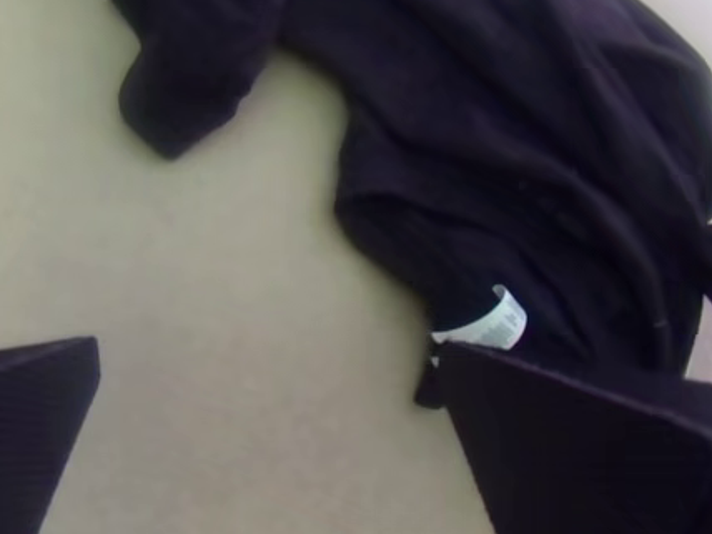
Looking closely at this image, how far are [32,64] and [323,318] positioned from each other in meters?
0.17

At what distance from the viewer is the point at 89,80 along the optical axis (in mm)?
221

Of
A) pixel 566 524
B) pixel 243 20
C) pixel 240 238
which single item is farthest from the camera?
pixel 240 238

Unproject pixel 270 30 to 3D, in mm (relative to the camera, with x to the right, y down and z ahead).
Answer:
(-31, -91, 206)

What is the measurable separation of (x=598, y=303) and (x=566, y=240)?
1.32 inches

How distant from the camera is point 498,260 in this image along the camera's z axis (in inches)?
9.38

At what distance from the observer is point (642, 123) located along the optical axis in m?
0.25

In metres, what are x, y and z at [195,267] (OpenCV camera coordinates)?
(-0.065, 0.000, 0.228)

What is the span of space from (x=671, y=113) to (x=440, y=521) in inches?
9.39

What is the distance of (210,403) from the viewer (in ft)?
0.74

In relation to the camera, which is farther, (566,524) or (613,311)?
(613,311)

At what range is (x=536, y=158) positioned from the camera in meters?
0.24

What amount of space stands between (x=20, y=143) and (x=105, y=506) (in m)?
0.16

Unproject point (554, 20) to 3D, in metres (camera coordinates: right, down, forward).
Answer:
(0.099, -0.113, 0.245)

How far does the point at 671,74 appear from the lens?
0.881ft

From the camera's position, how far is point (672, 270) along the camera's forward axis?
250mm

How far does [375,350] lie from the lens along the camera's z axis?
25.0 centimetres

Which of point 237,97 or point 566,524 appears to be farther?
point 237,97

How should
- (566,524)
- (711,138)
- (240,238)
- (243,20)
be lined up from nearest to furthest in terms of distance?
1. (566,524)
2. (243,20)
3. (240,238)
4. (711,138)

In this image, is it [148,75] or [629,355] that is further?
[629,355]

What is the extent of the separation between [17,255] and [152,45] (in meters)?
0.10

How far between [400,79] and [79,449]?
20.8 cm

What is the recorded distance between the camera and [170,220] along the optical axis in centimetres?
22.7
